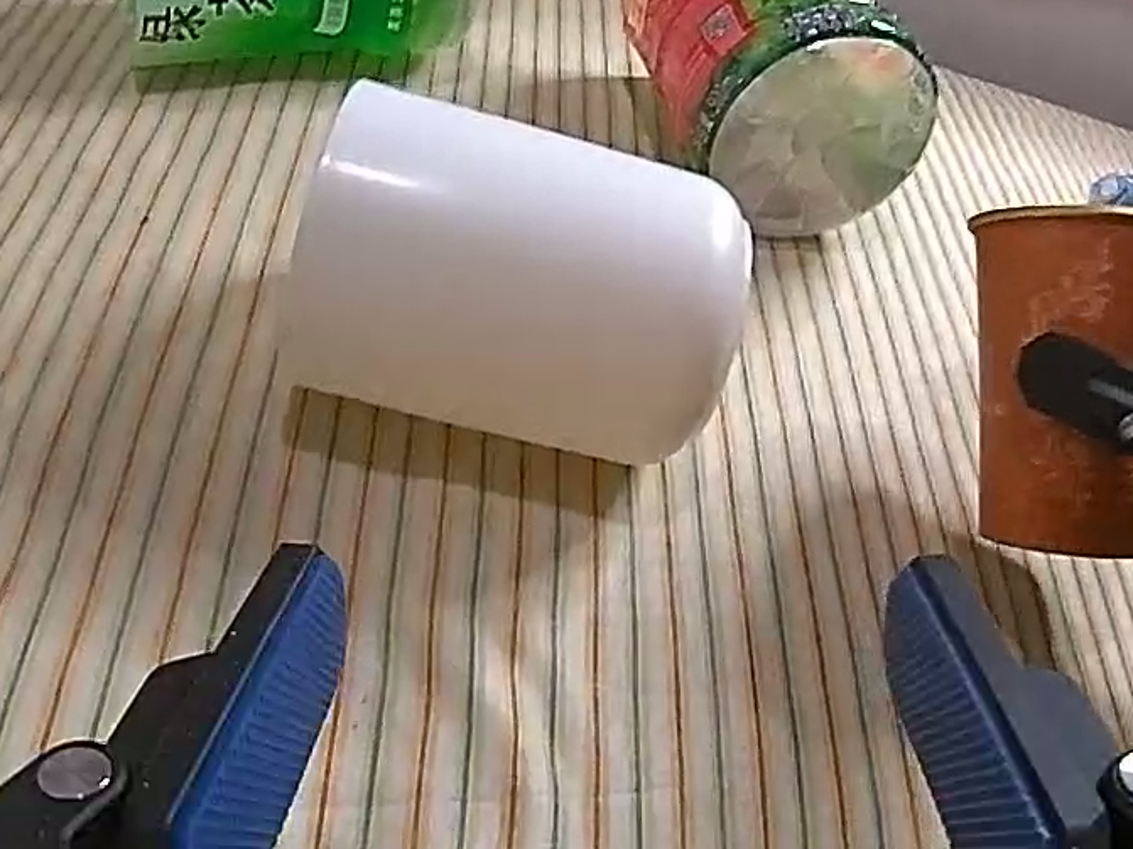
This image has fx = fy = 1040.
**To guard the white cup at 504,277 against a sideways collision with the orange metal cup at 1123,277, on which side of the white cup at 504,277 should a bumper go, right or left?**
Right.

**Suppose the white cup at 504,277 and the orange metal cup at 1123,277 swapped positions. From the camera's view, which side of the orange metal cup at 1123,277 would the white cup at 504,277 sit on, right or left?**
Right.

